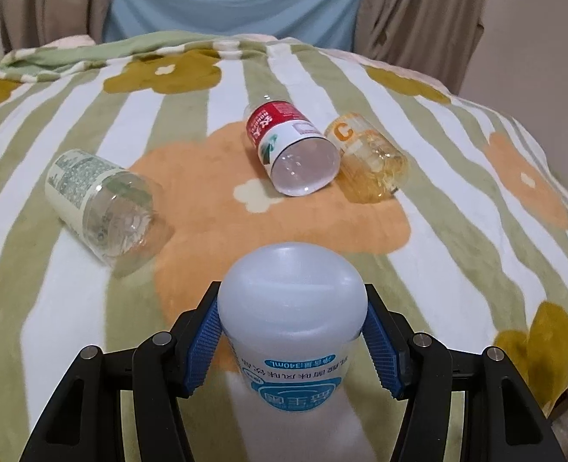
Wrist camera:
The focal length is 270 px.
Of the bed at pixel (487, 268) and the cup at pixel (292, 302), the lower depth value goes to the cup.
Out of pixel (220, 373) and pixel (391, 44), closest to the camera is pixel (220, 373).
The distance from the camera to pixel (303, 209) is 22.5 cm.
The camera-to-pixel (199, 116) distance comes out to 32.3 cm.
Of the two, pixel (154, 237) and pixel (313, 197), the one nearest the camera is pixel (154, 237).
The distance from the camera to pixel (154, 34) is 51.2 cm.
